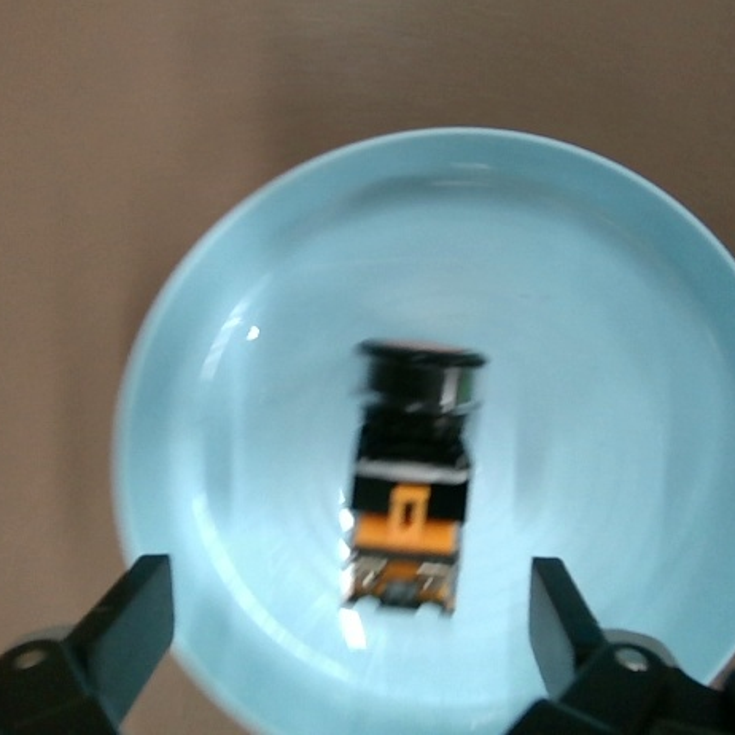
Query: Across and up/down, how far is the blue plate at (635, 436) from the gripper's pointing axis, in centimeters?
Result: 8.2 centimeters right, 3.8 centimeters up
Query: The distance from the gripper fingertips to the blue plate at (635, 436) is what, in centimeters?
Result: 9.3 centimeters
